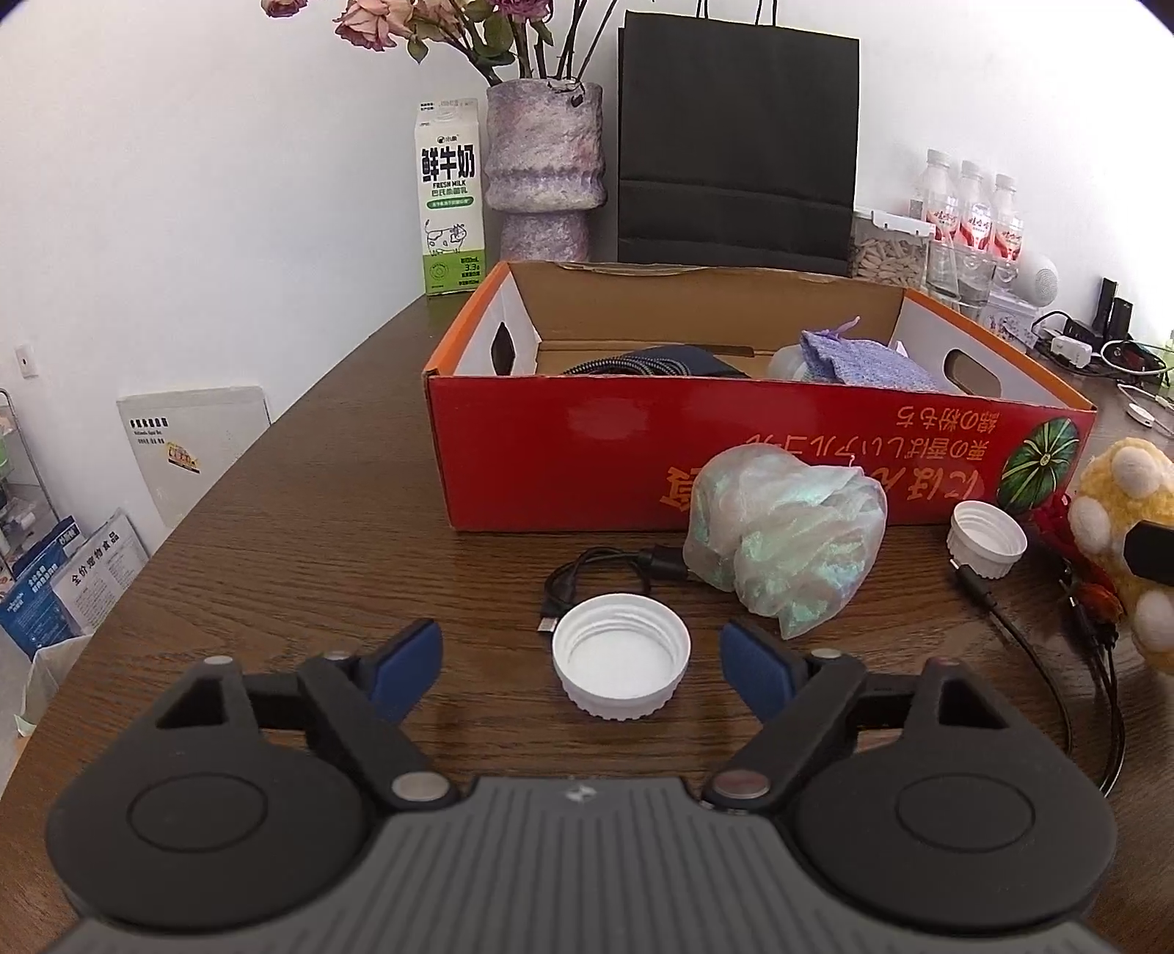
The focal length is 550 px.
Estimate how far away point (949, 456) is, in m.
0.203
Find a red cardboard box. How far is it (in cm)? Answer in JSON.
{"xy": [557, 461], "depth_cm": 20.4}
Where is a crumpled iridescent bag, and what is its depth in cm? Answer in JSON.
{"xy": [785, 535], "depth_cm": 15.7}
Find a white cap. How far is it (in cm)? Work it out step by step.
Position in the image: (621, 654)
Edge pixels: (551, 648), (687, 666)
Size in the image = √((687 − 551)² + (666 − 648)²) = 137 px
Actual size ≈ 4.1 cm
Depth = focal length × actual size / size in the image = 550 × 4.1 / 137 = 16.5 cm
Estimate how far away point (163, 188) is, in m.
0.588
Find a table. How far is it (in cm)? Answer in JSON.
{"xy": [308, 529], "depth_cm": 23.3}
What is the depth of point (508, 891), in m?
0.042
